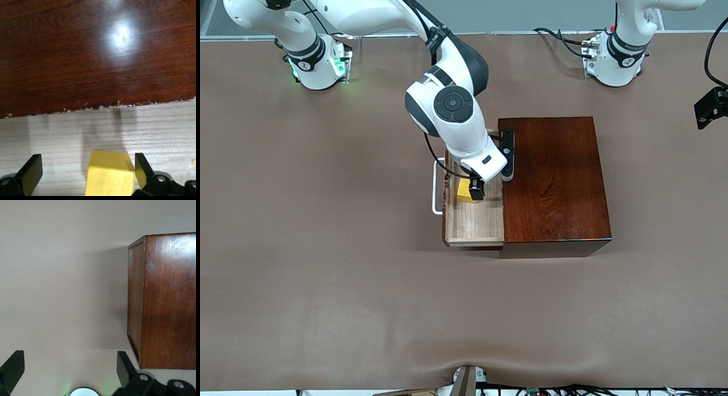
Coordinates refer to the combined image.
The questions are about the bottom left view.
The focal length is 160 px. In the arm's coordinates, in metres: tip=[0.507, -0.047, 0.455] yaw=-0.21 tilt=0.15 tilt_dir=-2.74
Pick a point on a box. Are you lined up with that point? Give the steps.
Box: at (173, 302)
Spot straight below the gripper: (92, 295)
Offset right in the image ~ 0.206 m
Offset up in the image ~ 0.012 m (measured in the arm's xy plane; from this camera angle, the point appears below the landing spot)
Image right, in the arm's axes = (cos(yaw), sin(yaw)) = (cos(-0.21), sin(-0.21)) = (0.978, -0.208)
Image up, in the arm's axes = (-sin(yaw), cos(yaw)) = (0.208, 0.978)
Move = offset right * image right + offset up * image up = 0.206 * (0.978, -0.208) + 0.012 * (0.208, 0.978) = (0.204, -0.031) m
Target = tip + move = (0.507, -0.047) + (0.204, -0.031) = (0.711, -0.078) m
Length of the move = sqrt(0.204**2 + (-0.031)**2) = 0.206 m
Lined up (within 0.02 m)? 0.206 >= 0.02, so no
